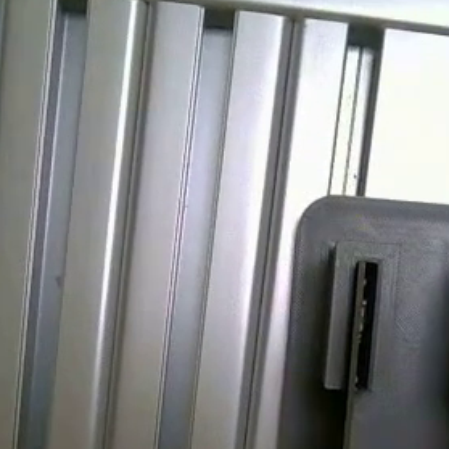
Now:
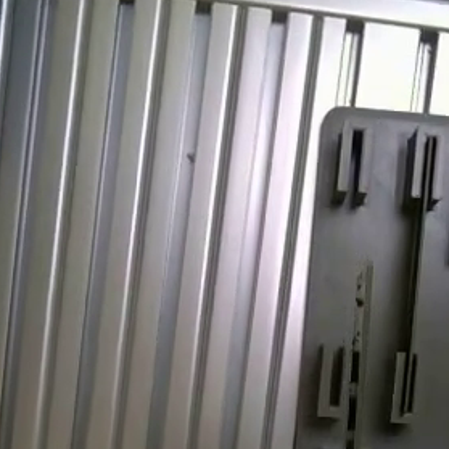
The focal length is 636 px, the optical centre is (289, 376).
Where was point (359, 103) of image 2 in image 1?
[373, 180]
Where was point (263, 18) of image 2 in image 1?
[187, 20]
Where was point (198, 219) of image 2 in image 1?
[69, 403]
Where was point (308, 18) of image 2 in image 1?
[274, 21]
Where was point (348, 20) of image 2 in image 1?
[352, 24]
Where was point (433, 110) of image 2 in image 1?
out of view
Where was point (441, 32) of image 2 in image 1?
out of view
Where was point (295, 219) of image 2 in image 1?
[249, 402]
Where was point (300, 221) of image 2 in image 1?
[258, 407]
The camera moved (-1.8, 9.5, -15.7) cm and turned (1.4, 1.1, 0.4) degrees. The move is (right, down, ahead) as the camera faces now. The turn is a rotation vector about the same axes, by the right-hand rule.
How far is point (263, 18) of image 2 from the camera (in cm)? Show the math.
Match in image 1: (187, 20)
Lens distortion: small
Without the rotation = (187, 20) rotated by (-1.4, -1.1, -0.4) degrees = (173, 40)
Disparity in x = 173 - 263 = -90 px
Pixels from centre = 173 - 289 = -116 px
Depth = (focal length · move right - pixels from centre · move ahead) / disparity = (636 · (-1.8) - (-116) · (-15.7)) / (-90) = (-1144.8 - 1821.2) / (-90) = -2966 / (-90) = 33.0 cm
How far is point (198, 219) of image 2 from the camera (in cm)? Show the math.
Match in image 1: (69, 403)
Lens distortion: small
Without the rotation = (69, 403) rotated by (-1.4, -1.1, -0.4) degrees = (55, 420)
Disparity in y = 420 - 219 = 201 px
Pixels from centre = 420 - 376 = 44 px
Depth = (focal length · move down - pixels from centre · move ahead) / disparity = (636 · 9.5 - 44 · (-15.7)) / 201 = (6042 - (-690.8)) / 201 = 6732.8 / 201 = 33.5 cm
